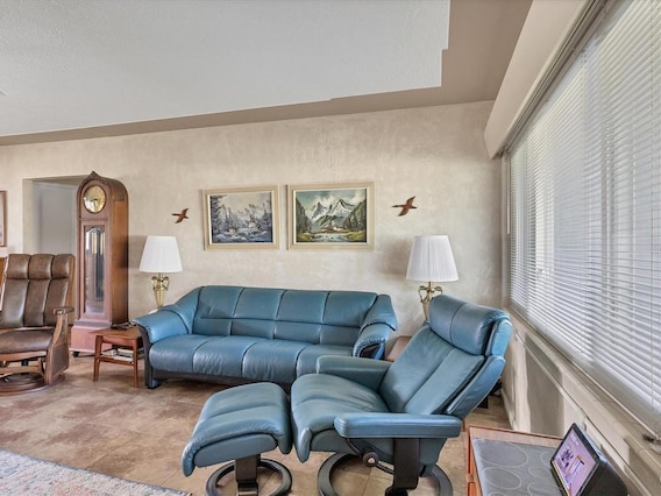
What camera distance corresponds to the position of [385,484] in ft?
6.93

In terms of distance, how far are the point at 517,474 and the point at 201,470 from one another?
5.84ft

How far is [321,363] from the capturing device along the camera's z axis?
254cm

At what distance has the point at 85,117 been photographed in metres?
3.60

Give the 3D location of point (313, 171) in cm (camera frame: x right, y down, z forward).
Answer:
(-18, -78, 398)

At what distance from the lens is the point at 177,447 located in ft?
8.08

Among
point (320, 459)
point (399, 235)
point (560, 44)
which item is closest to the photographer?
point (560, 44)

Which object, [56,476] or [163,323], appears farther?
[163,323]

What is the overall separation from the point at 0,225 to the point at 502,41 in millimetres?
6200

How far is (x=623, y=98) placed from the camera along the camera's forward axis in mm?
1278

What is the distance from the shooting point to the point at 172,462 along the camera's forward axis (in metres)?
2.29

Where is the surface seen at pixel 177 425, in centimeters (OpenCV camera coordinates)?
(-111, 128, 277)

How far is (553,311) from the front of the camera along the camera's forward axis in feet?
6.73

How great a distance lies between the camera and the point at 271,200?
4.11 metres

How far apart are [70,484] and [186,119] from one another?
326 cm

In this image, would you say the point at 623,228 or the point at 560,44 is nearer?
the point at 623,228

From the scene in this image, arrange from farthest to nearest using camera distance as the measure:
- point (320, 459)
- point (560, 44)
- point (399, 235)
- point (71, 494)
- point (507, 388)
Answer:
point (399, 235) > point (507, 388) > point (320, 459) > point (71, 494) > point (560, 44)

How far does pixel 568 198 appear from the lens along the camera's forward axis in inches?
72.8

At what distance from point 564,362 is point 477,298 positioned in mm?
1897

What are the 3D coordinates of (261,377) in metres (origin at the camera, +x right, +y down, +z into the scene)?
(-0.57, 1.06, 3.16)

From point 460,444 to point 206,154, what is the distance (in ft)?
12.1

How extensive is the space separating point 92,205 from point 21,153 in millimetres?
1611

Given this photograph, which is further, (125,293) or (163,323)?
(125,293)
